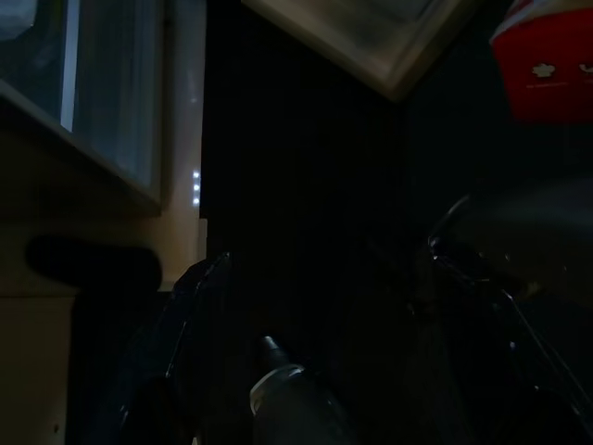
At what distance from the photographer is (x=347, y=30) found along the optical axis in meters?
0.62

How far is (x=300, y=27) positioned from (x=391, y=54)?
0.514 ft

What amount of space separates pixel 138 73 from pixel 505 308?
22.81 inches

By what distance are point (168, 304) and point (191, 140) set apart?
1.821 feet

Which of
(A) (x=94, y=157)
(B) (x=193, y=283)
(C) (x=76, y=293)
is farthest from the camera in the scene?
(C) (x=76, y=293)

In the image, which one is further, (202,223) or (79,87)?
(202,223)

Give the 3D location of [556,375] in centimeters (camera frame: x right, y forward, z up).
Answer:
(4.4, 6.3, -2.7)

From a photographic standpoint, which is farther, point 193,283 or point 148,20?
point 148,20

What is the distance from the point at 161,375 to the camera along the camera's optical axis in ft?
0.21

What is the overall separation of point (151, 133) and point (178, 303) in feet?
1.72

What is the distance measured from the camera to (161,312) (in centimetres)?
7.7

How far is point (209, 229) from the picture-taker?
1.914 feet

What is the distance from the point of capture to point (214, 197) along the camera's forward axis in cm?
58.8

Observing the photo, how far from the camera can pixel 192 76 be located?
60.6 centimetres

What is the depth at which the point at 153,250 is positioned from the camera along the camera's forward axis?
0.57 m

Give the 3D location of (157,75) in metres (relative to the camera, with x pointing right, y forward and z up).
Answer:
(-0.217, 0.567, 0.221)

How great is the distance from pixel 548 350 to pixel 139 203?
521 mm

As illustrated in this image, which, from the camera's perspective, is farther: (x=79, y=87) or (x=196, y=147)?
(x=196, y=147)

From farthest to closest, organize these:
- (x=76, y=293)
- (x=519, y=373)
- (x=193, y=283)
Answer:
(x=76, y=293)
(x=193, y=283)
(x=519, y=373)

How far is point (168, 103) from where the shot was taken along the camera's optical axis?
1.957 feet

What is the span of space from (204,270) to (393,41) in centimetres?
64.3

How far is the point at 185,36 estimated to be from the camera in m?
0.61

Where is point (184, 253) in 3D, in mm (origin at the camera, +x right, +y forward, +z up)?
(-178, 575, -52)
